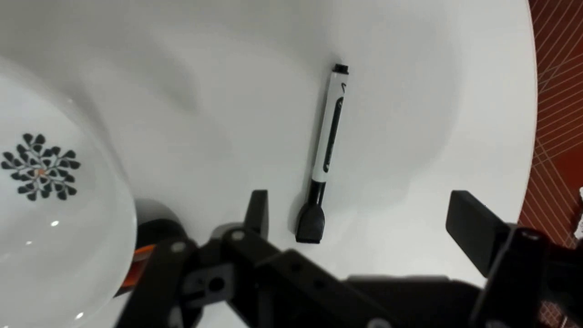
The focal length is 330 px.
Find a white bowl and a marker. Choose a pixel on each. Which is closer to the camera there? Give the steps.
White bowl: at (67, 215), depth ≈ 20.4 cm
Marker: at (310, 217), depth ≈ 22.6 cm
Compare the depths: 20.4 < 22.6
Closer: white bowl
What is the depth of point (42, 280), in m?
0.191
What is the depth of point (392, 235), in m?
0.249
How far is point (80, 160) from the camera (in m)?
0.195
